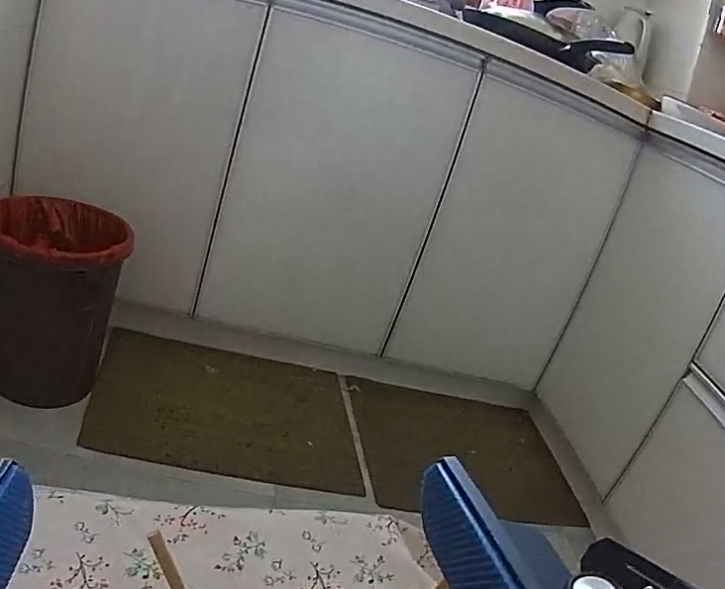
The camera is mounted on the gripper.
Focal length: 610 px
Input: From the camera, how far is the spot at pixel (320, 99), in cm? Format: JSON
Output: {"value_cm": 104.3}
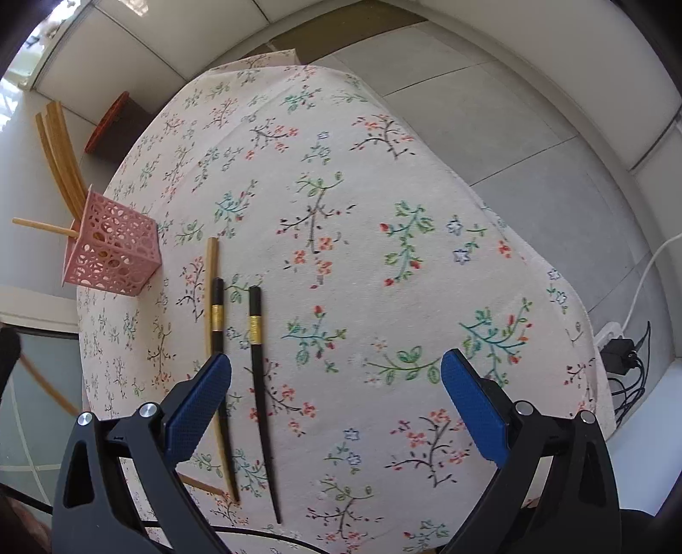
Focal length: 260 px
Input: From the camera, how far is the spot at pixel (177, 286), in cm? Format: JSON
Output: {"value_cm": 21.7}
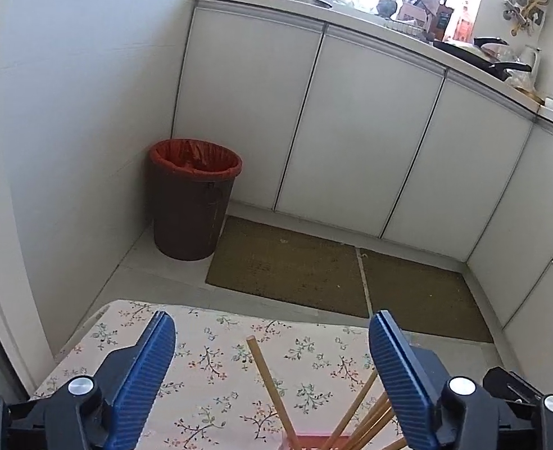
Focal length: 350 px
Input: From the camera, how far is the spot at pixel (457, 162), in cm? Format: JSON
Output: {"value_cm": 106.4}
